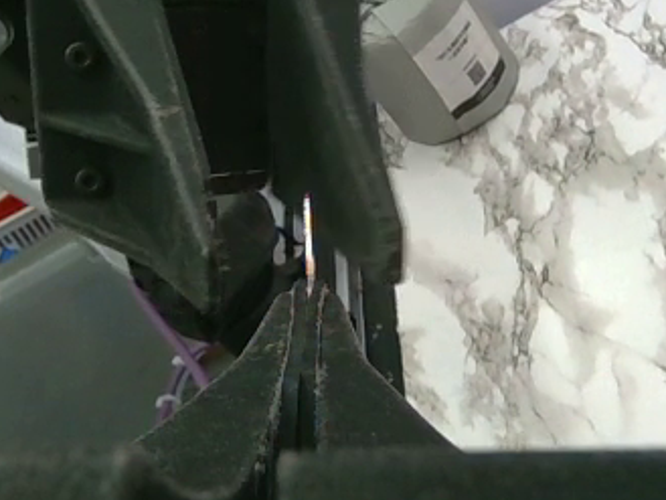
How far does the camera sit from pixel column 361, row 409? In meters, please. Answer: The camera is 0.091 m from pixel column 361, row 409.
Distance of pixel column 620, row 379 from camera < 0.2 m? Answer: No.
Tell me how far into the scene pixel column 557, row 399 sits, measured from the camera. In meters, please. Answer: 0.420 m from the camera.
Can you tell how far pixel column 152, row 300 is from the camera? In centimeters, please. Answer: 49.1 cm, roughly.
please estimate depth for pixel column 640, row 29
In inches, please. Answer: About 22.3 in.
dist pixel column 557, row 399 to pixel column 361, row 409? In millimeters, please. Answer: That's roughly 354 mm.
